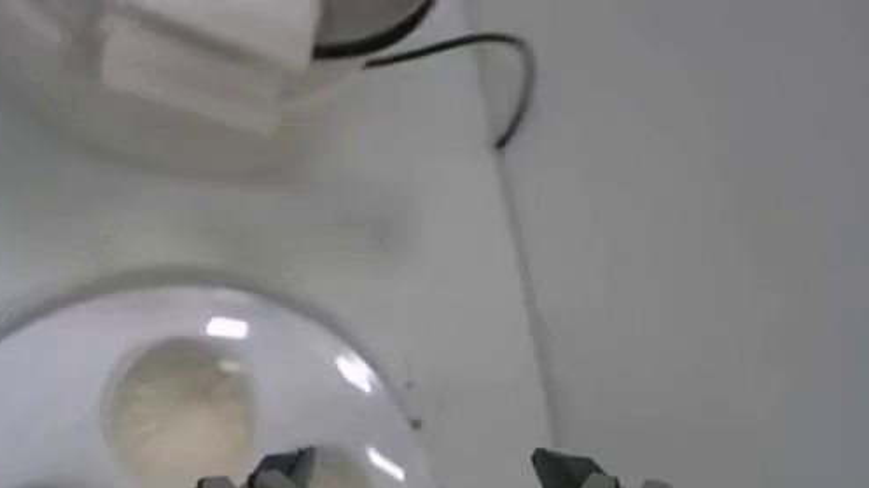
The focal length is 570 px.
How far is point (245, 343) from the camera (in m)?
0.366
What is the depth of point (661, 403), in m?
0.463
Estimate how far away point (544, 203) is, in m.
0.520
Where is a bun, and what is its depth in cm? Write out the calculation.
Position in the image: (179, 411)
Edge pixels: (109, 413), (252, 413)
Apparent size = 252 − 109 = 143 px
True size ≈ 8.2 cm
Depth = focal length × true size / apparent size = 570 × 8.2 / 143 = 32.7 cm
